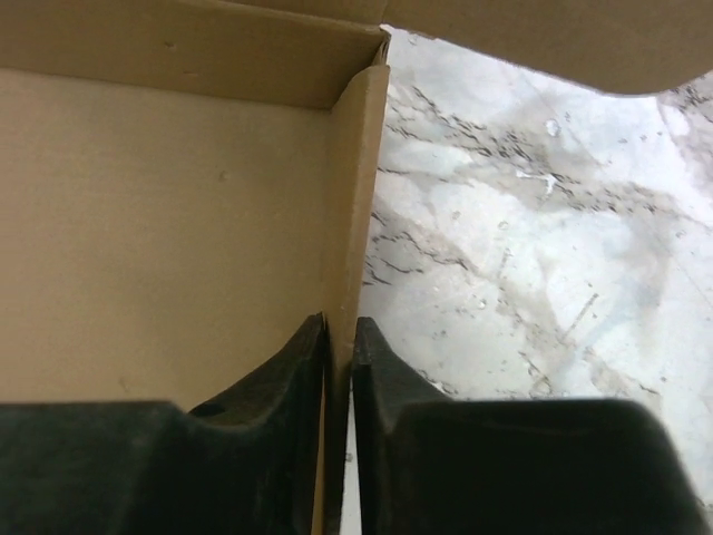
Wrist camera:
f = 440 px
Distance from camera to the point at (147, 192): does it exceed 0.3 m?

no

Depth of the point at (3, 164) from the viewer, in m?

I'd estimate 0.153 m.

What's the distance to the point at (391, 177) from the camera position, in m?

Roughly 0.161 m.

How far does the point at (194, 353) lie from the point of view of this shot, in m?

It's roughly 0.164 m from the lens.

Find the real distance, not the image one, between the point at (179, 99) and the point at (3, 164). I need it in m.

My estimate is 0.066 m.

